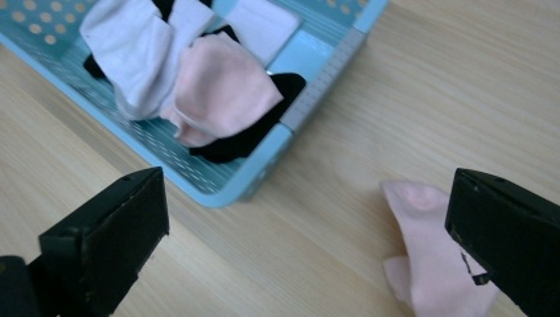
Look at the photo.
Can you estimate how wide the pale pink cloth located at x=226, y=93 actually is (inches)? Number only.
3.4
Depth reading at the light blue perforated plastic basket (inches)? Number only.
11.0
Please give distance of the light blue perforated plastic basket located at x=40, y=23 from the pale pink cloth located at x=226, y=93. Answer in inches. Number only.
8.2
Find the distance between the pale pink cloth located at x=226, y=93 and the camera. Answer in inches. Number only.
9.4
